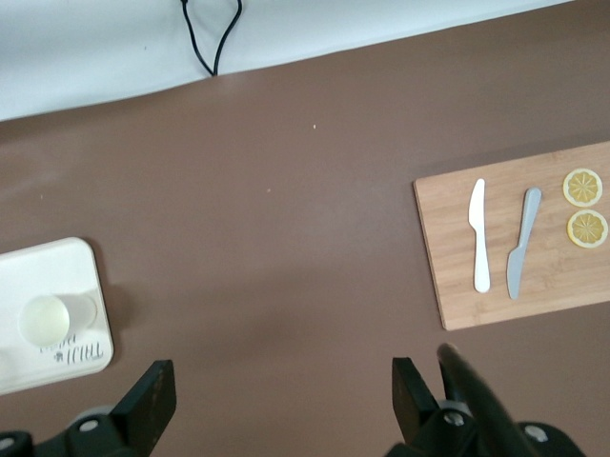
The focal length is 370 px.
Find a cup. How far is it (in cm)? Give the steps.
Position in the image: (48, 319)
Endpoints: (53, 295), (61, 339)
Apparent size = √((61 - 53)² + (339 - 295)²) = 45 px
Actual size ≈ 6.5 cm
Distance = focal length · actual size / apparent size = 370 · 6.5 / 45 = 53.4 cm
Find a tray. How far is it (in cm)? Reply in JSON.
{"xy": [38, 268], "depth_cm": 60.4}
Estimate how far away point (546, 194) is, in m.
0.56
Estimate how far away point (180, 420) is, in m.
0.59
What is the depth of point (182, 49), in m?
0.61
